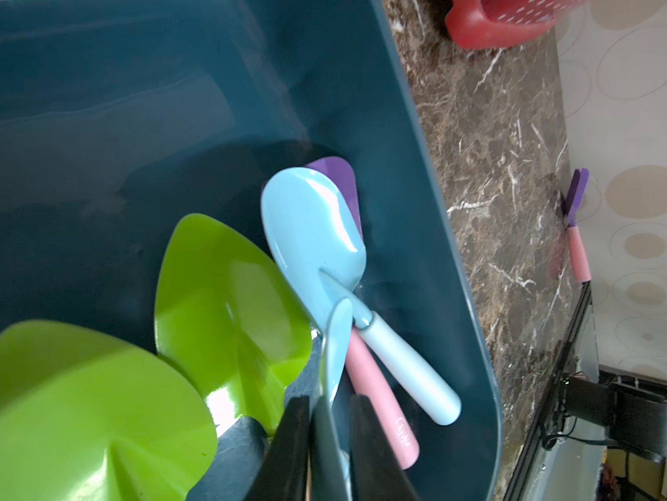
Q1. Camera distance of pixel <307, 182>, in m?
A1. 0.144

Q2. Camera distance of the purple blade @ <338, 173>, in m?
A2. 0.164

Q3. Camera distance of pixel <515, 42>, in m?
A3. 0.345

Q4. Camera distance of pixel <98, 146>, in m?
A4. 0.113

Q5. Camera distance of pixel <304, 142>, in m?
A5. 0.168

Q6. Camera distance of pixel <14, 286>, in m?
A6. 0.099

